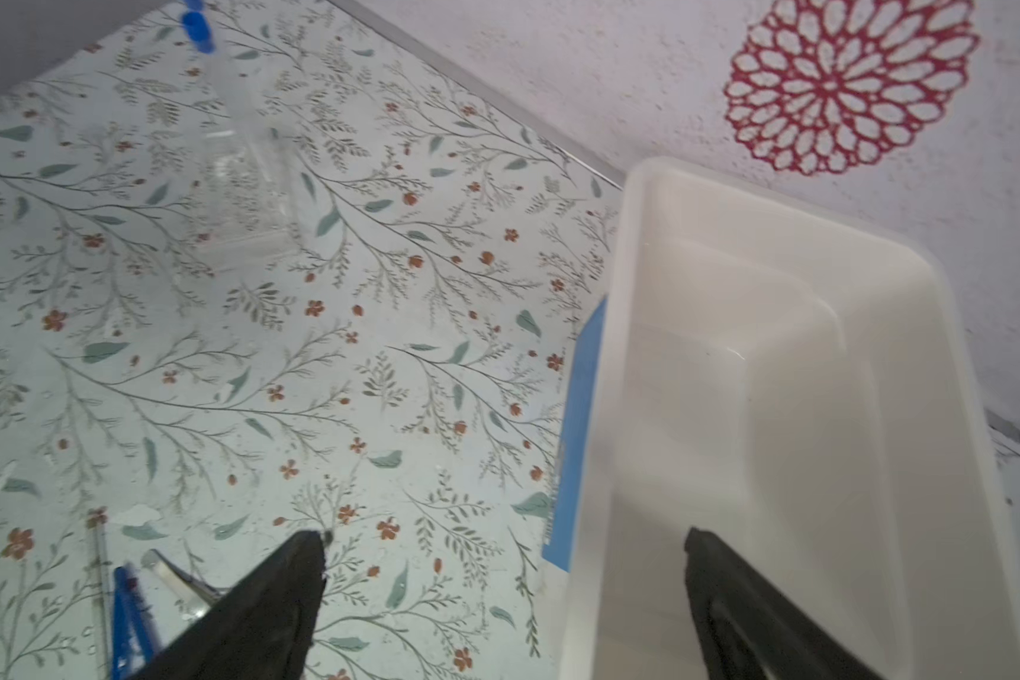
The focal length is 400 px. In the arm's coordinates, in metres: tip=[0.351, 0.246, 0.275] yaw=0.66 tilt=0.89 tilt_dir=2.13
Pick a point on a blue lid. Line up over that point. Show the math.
Blue lid: at (196, 25)
Spot straight below the gripper: (464, 527)
Gap right in the image ≈ -0.195 m
Gap up in the image ≈ 0.292 m
Image right, in the arm's axes = (cos(yaw), sin(yaw)) = (cos(0.66), sin(0.66)) = (0.790, 0.613)
Image up, in the arm's axes = (-sin(yaw), cos(yaw)) = (-0.613, 0.790)
Move = gap right · image right + gap up · image up = -0.195 · (0.790, 0.613) + 0.292 · (-0.613, 0.790) = (-0.333, 0.111) m
New position = tip + move = (0.351, 0.246) + (-0.333, 0.111) = (0.018, 0.357) m
Length of the move = √((-0.333)² + 0.111²) = 0.351 m
Lined up already (within 0.02 m)? 0.351 ≥ 0.02, so no
